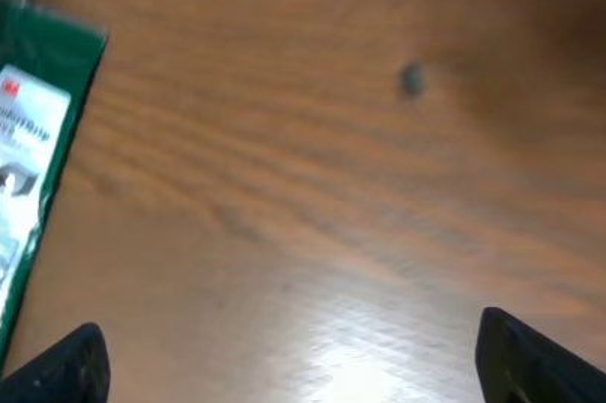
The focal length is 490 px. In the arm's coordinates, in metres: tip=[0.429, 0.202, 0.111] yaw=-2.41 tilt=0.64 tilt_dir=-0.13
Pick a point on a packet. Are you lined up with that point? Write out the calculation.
Packet: at (23, 60)
Where the gripper would land if lowered vertically: (409, 276)
Gap right in the picture ~ -0.226 m
Gap up in the picture ~ 0.115 m
Picture right, in the arm's axes = (cos(yaw), sin(yaw)) = (cos(-2.41), sin(-2.41)) = (-0.744, -0.668)
Picture up, in the arm's axes = (-sin(yaw), cos(yaw)) = (0.668, -0.744)
Move = gap right * picture right + gap up * picture up = -0.226 * (-0.744, -0.668) + 0.115 * (0.668, -0.744) = (0.245, 0.065) m
Goal = tip + move = (0.429, 0.202) + (0.245, 0.065) = (0.674, 0.267) m
Length of the move = sqrt(0.245**2 + 0.065**2) = 0.253 m
Lined up (within 0.02 m)? 0.253 >= 0.02, so no
